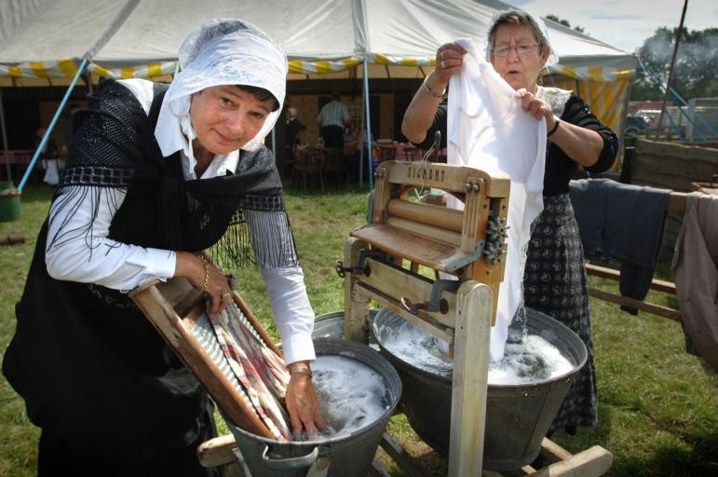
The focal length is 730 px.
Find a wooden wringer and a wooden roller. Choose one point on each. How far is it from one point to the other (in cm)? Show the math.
Wooden wringer: at (435, 298), depth ≈ 183.0 cm
Wooden roller: at (426, 230), depth ≈ 198.3 cm
Offset across the image ≈ 17.2 cm
Depth offset = 198.3 − 183.0 = 15.3 cm
Total distance = √(offset across the image² + depth offset²) = √(17.2² + 15.3²) = 23.0 cm
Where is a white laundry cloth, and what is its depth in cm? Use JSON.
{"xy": [506, 154], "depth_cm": 216.3}
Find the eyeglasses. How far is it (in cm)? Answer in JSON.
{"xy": [517, 48], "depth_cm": 228.9}
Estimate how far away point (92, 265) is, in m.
1.72
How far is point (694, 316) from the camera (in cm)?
281.1
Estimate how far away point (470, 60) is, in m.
2.20
